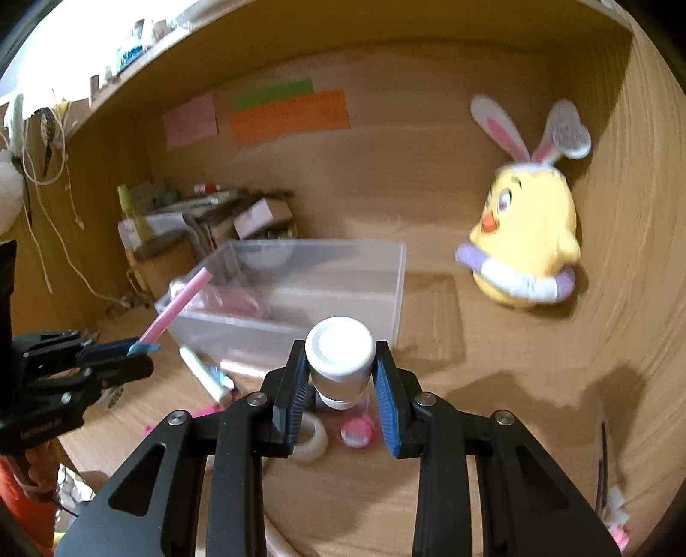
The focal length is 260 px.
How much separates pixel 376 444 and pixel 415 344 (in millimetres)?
118

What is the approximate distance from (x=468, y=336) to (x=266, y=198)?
0.338 metres

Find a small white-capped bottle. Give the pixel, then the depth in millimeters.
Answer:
[339,356], 102 millimeters

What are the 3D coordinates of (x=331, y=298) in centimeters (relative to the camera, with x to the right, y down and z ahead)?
(-0.9, 1.8, 35.4)

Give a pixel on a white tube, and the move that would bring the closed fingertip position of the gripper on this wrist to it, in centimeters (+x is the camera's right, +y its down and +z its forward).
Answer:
(204, 375), offset (-13.8, 5.6, 10.5)

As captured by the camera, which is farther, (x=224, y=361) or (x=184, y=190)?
(x=184, y=190)

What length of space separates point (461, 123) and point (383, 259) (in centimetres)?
22.9

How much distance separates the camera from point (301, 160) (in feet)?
1.273

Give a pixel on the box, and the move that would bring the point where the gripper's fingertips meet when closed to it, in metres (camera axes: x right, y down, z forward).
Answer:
(300, 291), offset (-0.054, -0.027, 0.242)

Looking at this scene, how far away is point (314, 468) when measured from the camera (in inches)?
6.73

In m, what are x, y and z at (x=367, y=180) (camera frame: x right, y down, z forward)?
(0.044, -0.160, 0.381)

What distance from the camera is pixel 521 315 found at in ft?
0.897

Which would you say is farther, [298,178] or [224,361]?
[298,178]

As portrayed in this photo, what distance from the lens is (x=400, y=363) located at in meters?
0.252

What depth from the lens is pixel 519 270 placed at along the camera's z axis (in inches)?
8.84

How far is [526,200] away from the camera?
215mm

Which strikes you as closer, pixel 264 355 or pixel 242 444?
pixel 242 444

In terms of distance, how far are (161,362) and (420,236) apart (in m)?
0.424

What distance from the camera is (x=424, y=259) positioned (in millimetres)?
412

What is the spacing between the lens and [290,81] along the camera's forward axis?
12.36 inches
